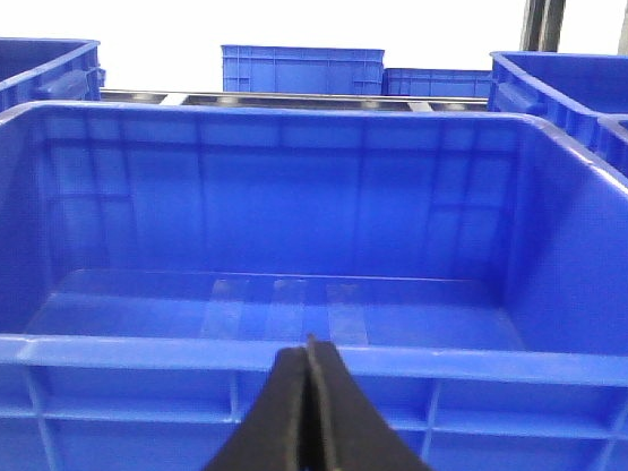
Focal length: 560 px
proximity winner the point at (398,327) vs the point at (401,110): The point at (398,327).
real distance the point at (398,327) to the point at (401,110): 0.727m.
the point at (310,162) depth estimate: 0.476m.
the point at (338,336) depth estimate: 0.456m.
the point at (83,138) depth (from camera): 0.466m.
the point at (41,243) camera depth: 0.471m.
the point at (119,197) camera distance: 0.492m.
